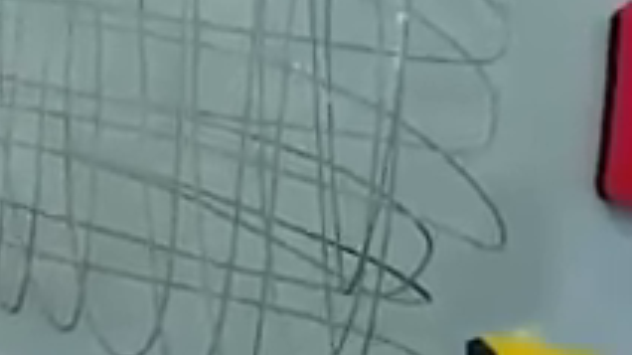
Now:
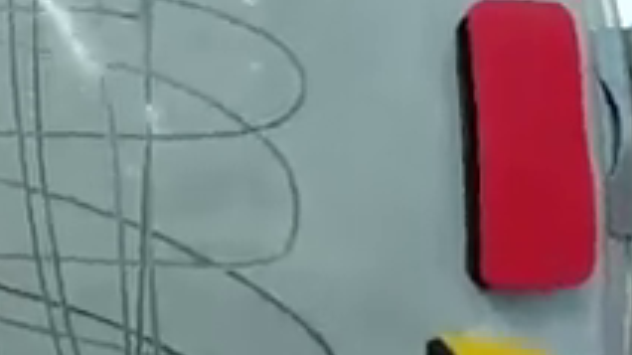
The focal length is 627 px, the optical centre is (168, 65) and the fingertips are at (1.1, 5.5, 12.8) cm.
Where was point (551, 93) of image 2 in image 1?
out of view
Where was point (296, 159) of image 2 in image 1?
[499, 87]
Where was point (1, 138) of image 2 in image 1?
[298, 42]
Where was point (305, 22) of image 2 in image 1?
out of view
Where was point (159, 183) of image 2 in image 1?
[408, 88]
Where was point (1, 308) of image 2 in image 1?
[285, 163]
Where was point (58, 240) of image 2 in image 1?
[334, 119]
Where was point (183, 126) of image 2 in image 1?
[428, 52]
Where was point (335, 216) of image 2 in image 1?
[518, 128]
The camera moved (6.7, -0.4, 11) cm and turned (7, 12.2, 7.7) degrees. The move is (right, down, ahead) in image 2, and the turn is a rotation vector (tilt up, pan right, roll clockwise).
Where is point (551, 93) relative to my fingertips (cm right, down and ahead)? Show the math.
Match in image 1: out of view, so can't triangulate
Depth ≈ 20.5 cm
Right of the camera ≈ 14.5 cm
Down from the camera ≈ 1.1 cm
From the fingertips = (right, down, depth) - fingertips = (14.5, 1.1, 20.5) - (1.1, 5.5, 12.8) = (13.4, -4.4, 7.7) cm
Would closing now pinch that exact spot? no
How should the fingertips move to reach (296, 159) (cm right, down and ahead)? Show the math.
Match in image 1: (499, 87)
Lens distortion: too large to triangulate
Depth ≈ 23.1 cm
Right of the camera = (x - centre x) × depth / focal length = (296 - 168) × 23.1 / 627 = 4.7 cm
Down from the camera = (y - centre y) × depth / focal length = (159 - 65) × 23.1 / 627 = 3.5 cm
From the fingertips = (right, down, depth) - fingertips = (4.7, 3.5, 23.1) - (1.1, 5.5, 12.8) = (3.6, -2.0, 10.3) cm
Would closing now pinch that exact spot? no
